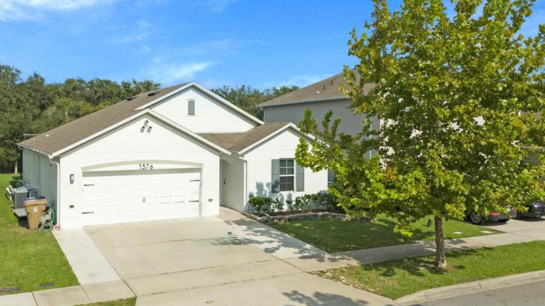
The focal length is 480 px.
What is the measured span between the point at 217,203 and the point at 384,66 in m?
9.86

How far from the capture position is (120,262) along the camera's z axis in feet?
40.8

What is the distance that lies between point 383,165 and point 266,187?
8.29 m

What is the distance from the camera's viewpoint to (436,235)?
40.9 feet

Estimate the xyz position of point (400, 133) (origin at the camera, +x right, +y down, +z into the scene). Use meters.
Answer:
(3.27, -0.51, 12.35)

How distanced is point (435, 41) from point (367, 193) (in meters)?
3.79

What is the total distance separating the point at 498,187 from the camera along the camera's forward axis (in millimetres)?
10971

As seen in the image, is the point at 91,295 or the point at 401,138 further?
the point at 401,138

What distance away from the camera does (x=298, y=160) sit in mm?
12175

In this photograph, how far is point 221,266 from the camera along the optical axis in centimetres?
1228

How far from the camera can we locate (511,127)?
10.3 m

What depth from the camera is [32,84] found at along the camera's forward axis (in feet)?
216

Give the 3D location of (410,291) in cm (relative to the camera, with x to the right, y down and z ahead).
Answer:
(299, 301, 1060)

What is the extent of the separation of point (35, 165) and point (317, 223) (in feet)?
45.4

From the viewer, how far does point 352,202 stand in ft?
36.2

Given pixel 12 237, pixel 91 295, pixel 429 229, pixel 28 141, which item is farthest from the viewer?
pixel 28 141

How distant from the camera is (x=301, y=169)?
67.0 feet

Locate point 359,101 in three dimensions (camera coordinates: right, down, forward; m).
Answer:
(2.24, -1.33, 12.33)

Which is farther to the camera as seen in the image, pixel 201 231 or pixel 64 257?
pixel 201 231

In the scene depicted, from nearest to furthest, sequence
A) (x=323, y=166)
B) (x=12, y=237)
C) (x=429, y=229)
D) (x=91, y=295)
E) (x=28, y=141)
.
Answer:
1. (x=91, y=295)
2. (x=323, y=166)
3. (x=12, y=237)
4. (x=429, y=229)
5. (x=28, y=141)

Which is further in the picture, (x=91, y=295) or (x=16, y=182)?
(x=16, y=182)

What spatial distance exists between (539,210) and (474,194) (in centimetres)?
1082

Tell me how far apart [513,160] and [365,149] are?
3.43m
